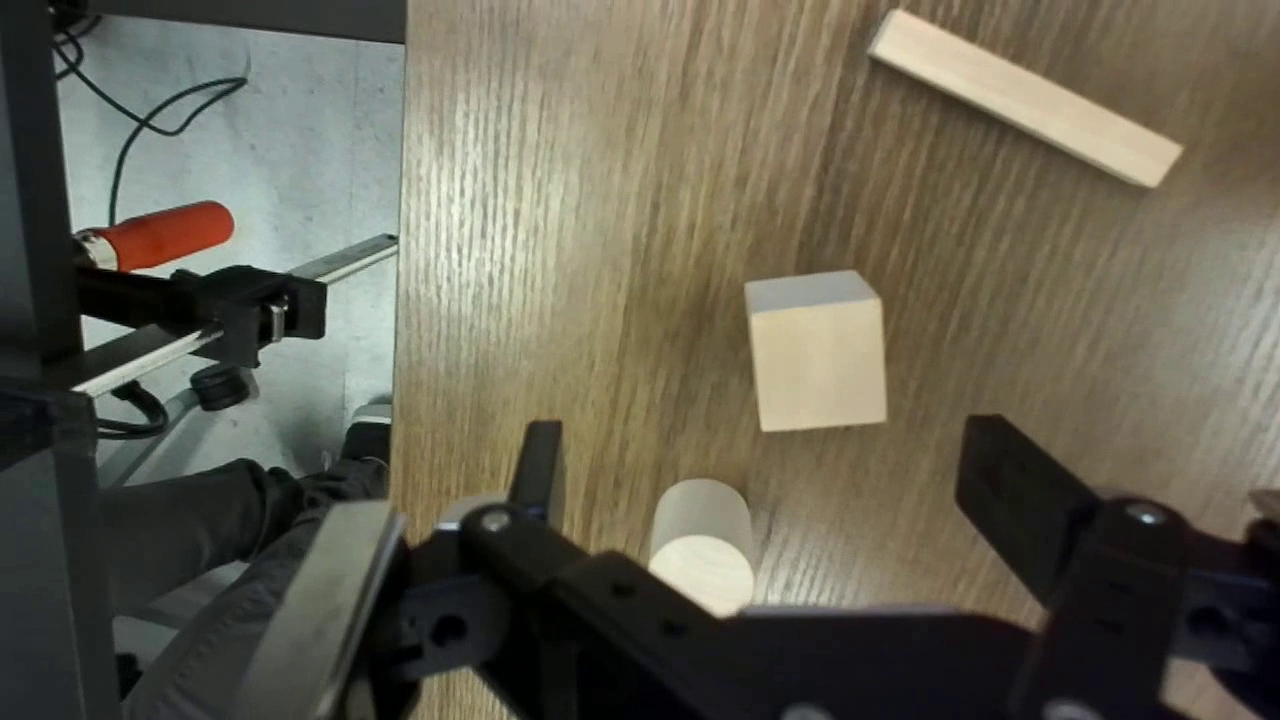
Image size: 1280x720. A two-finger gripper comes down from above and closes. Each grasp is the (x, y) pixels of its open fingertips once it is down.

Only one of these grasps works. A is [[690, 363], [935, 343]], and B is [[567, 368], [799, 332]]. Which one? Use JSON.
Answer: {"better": "A", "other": "finger_hits_object"}

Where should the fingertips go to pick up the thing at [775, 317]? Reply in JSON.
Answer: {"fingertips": [[709, 347], [911, 322]]}

